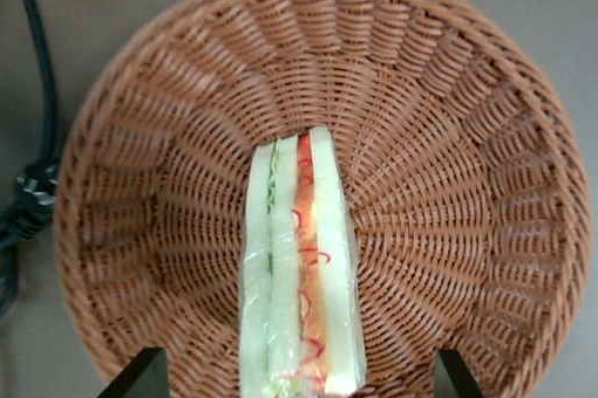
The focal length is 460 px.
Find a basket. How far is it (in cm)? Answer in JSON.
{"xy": [466, 156], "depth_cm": 28.0}
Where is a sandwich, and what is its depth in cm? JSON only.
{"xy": [297, 297], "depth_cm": 20.1}
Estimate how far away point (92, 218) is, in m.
0.257
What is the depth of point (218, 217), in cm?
28.8
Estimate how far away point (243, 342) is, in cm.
19.5
